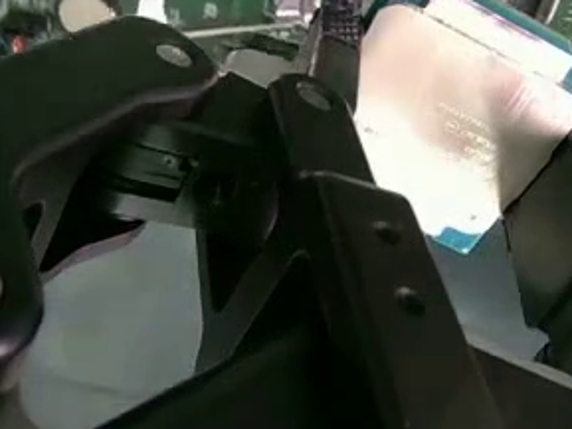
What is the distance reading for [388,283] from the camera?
0.258 feet

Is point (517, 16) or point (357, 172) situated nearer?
point (357, 172)

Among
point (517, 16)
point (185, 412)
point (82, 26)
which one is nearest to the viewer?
point (185, 412)

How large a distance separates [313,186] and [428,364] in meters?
0.027

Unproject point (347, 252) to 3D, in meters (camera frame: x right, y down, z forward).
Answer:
(0.006, 0.004, 0.080)

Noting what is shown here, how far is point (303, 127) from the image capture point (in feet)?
0.334

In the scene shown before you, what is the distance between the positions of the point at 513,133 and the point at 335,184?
2.62 inches

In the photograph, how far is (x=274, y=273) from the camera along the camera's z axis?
3.66 inches

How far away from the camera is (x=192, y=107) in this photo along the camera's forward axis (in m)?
0.105

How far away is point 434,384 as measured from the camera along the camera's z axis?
0.227 feet

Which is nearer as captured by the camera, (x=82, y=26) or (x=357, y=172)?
(x=357, y=172)

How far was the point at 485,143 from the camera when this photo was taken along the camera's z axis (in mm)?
146

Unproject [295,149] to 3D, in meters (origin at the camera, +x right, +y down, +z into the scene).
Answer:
(0.001, -0.008, 0.097)

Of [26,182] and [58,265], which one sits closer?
[26,182]

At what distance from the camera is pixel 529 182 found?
15.2 cm

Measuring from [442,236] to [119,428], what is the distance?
0.353 feet

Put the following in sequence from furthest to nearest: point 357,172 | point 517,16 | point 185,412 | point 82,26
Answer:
point 82,26, point 517,16, point 357,172, point 185,412

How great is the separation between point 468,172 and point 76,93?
8.4 centimetres

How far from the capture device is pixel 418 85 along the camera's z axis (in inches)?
5.51

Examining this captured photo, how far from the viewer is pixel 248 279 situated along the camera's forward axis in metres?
0.100

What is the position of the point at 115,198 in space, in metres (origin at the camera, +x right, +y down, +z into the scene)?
(-0.022, -0.002, 0.106)

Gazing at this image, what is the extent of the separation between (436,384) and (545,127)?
86 millimetres
